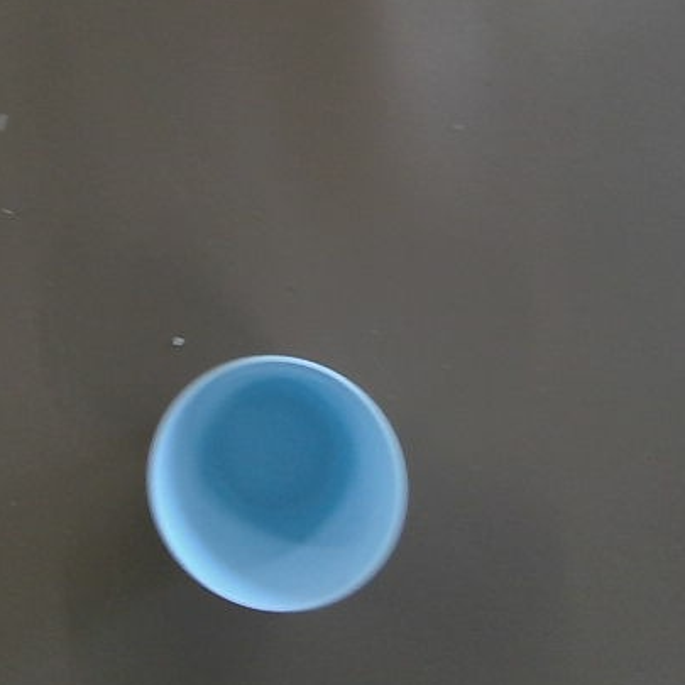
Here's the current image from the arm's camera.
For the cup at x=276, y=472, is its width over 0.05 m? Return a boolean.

True

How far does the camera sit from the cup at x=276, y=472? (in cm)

28.8 cm

